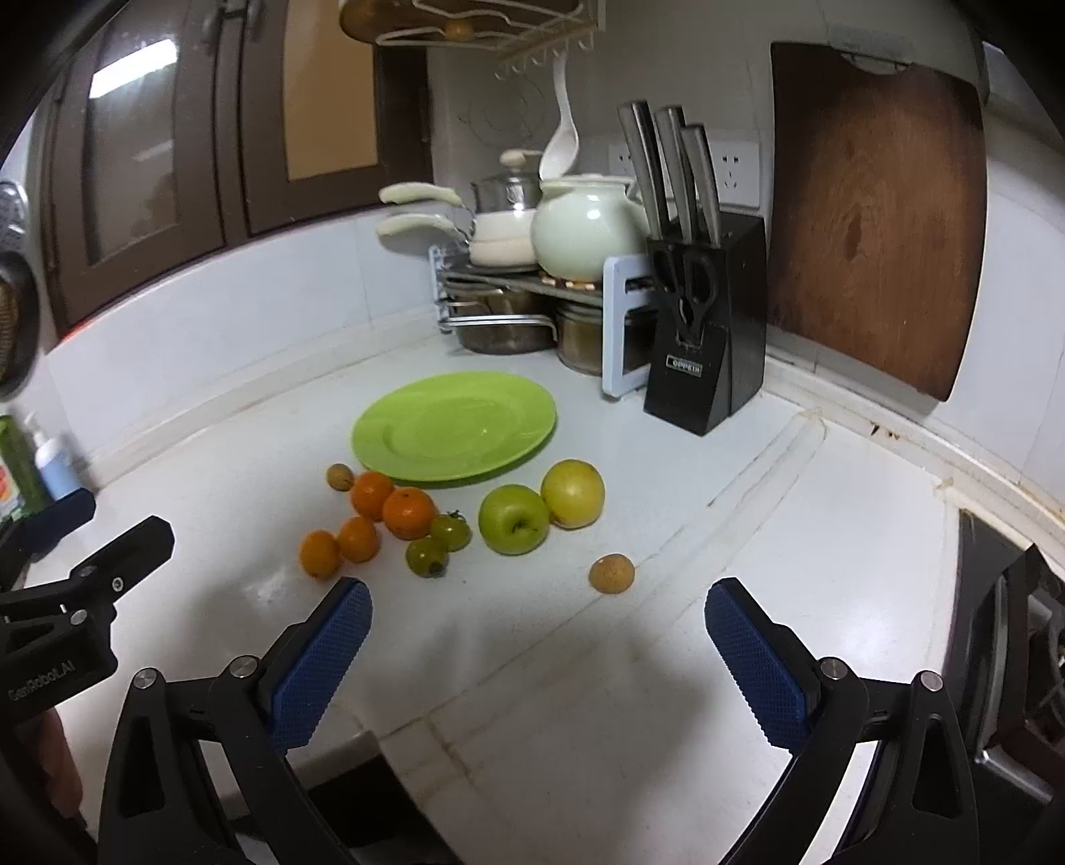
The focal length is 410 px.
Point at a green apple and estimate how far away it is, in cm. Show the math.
Pixel: (512, 521)
Edges: (514, 484), (514, 555)
Apparent span = 555 - 484 = 71 px
Physical span ≈ 4.9 cm
Distance = focal length · physical span / apparent span = 410 · 4.9 / 71 = 28.3 cm
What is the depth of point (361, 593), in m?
0.10
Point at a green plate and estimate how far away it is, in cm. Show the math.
Pixel: (460, 424)
Edges: (353, 444), (555, 410)
Apparent span = √((555 - 353)² + (444 - 410)²) = 205 px
Physical span ≈ 21.6 cm
Distance = focal length · physical span / apparent span = 410 · 21.6 / 205 = 43.2 cm
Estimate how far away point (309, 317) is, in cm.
56.5
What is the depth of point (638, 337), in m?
0.48
